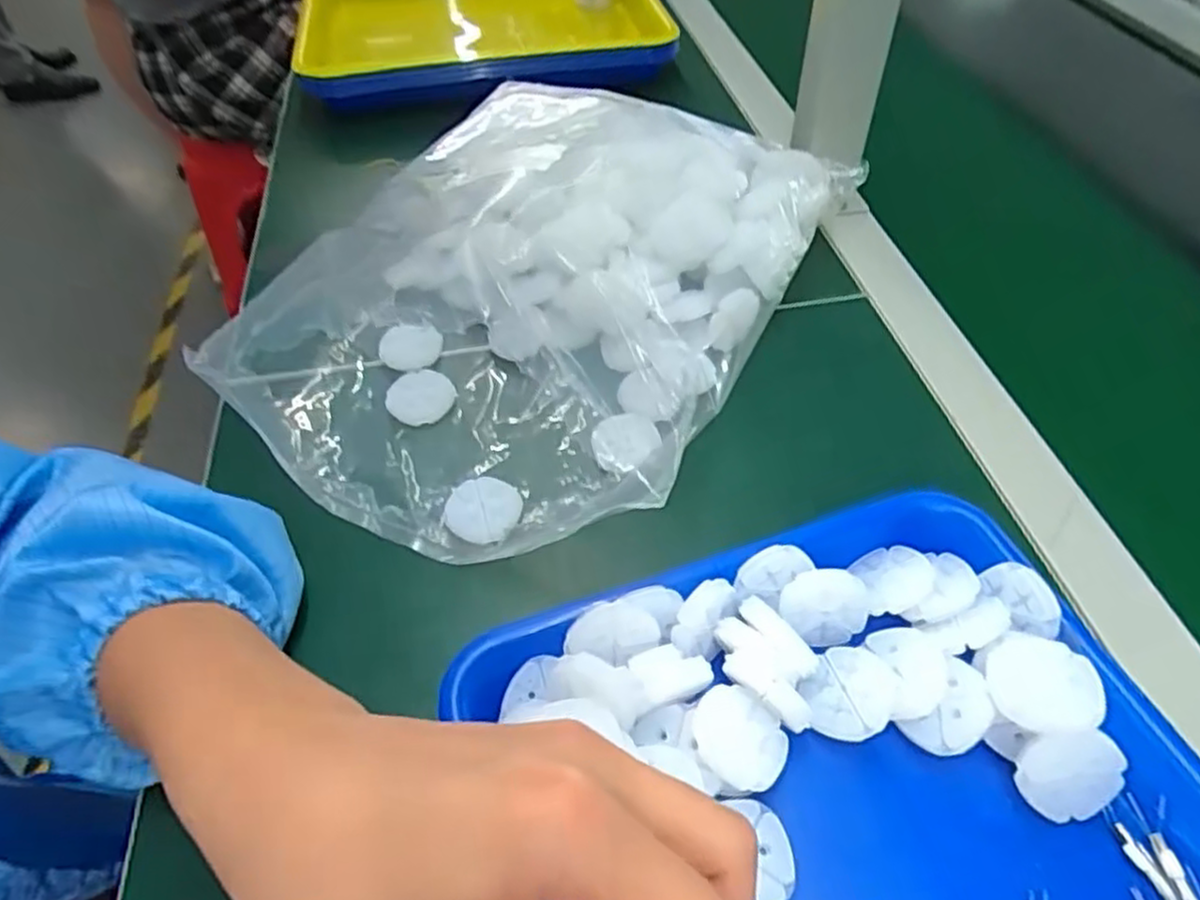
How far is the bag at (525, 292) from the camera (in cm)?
44.3
